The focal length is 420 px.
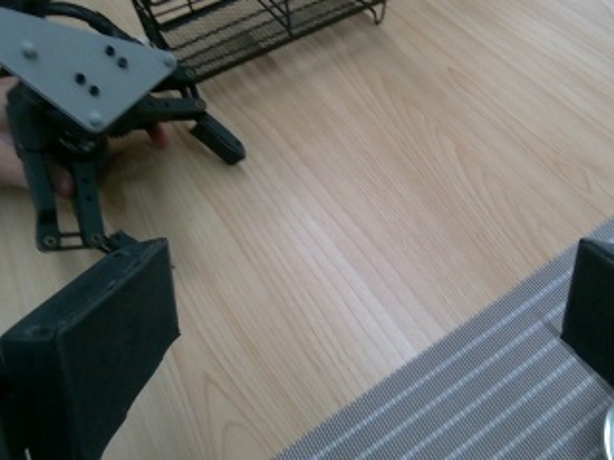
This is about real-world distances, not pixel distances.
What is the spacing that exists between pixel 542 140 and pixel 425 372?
201 millimetres

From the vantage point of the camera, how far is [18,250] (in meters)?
0.30

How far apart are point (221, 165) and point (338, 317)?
5.85 inches

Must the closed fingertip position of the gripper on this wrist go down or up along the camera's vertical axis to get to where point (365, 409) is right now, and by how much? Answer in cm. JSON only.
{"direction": "down", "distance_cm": 9.3}

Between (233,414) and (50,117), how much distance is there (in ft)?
0.63

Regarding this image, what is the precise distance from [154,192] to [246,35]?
0.594 ft

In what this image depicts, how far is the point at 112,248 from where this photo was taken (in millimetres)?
258

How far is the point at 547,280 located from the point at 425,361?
96 millimetres

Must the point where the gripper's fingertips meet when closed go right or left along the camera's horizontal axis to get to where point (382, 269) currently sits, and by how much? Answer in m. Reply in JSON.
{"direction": "right", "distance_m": 0.034}

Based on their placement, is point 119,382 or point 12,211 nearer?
point 119,382

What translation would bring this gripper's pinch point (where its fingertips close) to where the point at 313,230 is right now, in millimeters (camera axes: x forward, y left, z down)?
(175, 10, -6)

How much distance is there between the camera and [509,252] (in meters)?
0.27

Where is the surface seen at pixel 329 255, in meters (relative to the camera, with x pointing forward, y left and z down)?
(0.276, -0.015, 0.017)

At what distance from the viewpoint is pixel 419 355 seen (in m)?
0.24

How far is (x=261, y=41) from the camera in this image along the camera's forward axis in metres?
0.39

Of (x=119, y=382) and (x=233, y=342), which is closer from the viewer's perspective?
(x=119, y=382)

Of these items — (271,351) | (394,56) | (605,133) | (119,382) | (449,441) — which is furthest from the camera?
(394,56)

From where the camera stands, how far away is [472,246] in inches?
10.62

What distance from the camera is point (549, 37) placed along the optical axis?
0.36m

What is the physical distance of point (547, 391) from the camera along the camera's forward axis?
22.2 centimetres

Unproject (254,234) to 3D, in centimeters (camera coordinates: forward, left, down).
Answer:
(29.0, 3.6, 0.3)

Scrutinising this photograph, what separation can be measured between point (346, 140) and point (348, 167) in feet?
0.09

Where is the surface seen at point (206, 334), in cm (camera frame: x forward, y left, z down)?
(25.8, 6.1, 6.4)

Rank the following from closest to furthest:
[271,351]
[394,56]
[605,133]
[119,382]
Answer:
[119,382] → [271,351] → [605,133] → [394,56]

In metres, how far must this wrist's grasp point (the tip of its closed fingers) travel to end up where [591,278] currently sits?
0.05

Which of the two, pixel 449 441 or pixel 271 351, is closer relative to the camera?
pixel 449 441

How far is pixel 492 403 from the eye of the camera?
0.729ft
